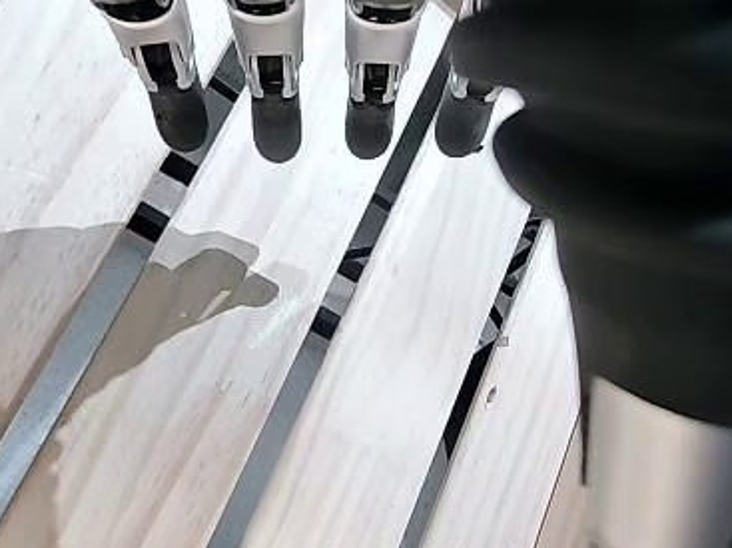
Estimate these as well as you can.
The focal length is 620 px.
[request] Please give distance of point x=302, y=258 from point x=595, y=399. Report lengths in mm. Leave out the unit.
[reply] 147
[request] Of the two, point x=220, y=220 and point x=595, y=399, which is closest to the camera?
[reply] point x=595, y=399
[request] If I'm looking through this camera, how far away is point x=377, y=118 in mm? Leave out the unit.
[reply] 173
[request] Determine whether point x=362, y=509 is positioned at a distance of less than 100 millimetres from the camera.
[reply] No.
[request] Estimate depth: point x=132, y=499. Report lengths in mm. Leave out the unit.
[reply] 170
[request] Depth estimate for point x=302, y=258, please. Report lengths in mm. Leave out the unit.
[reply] 202
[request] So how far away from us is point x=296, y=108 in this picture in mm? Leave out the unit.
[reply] 174
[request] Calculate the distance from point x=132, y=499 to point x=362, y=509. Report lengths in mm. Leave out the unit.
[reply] 81
